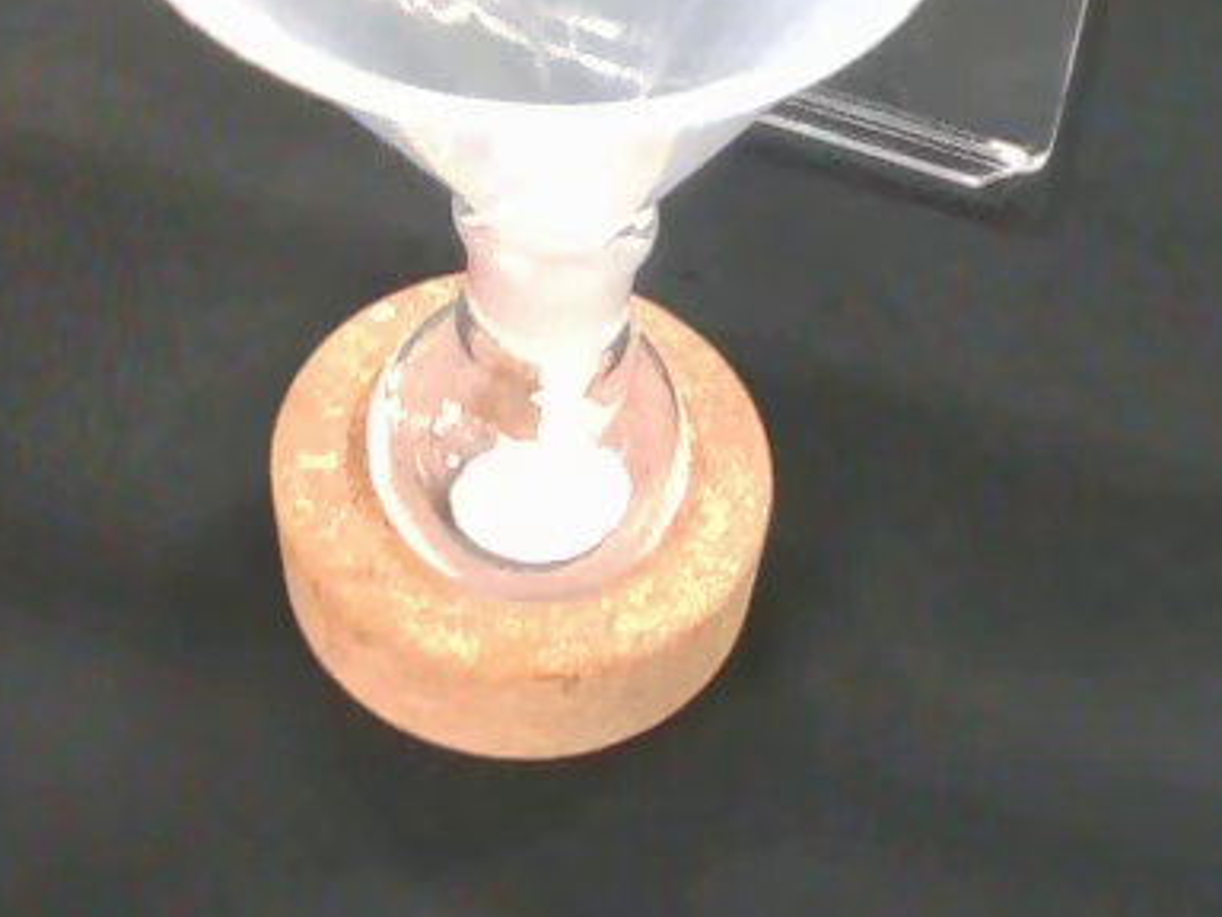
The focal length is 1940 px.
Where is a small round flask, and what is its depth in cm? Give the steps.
Location: (539, 463)
Edges: (370, 405), (679, 405)
Size in pixels = 679 - 370 = 309 px
Actual size: about 4.7 cm
Depth = focal length * actual size / size in pixels = 1940 * 4.7 / 309 = 29.5 cm
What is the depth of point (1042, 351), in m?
0.376
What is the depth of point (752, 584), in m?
0.320
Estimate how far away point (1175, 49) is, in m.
0.425
